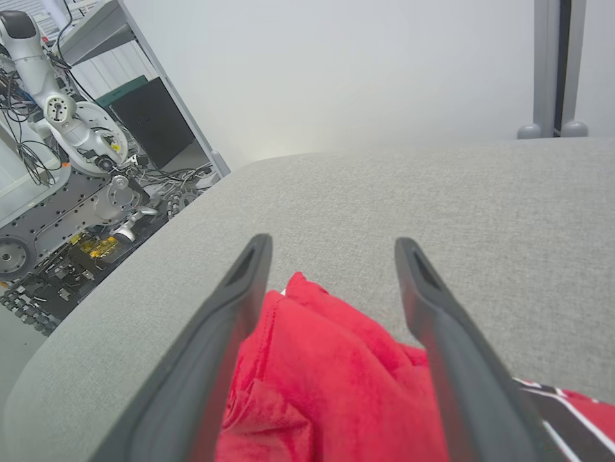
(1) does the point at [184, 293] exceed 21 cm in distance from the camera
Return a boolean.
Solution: True
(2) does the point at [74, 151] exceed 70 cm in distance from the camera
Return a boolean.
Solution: True
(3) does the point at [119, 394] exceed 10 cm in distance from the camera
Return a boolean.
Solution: True
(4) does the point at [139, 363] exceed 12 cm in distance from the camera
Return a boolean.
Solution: True
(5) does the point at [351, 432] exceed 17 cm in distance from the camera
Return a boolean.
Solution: False
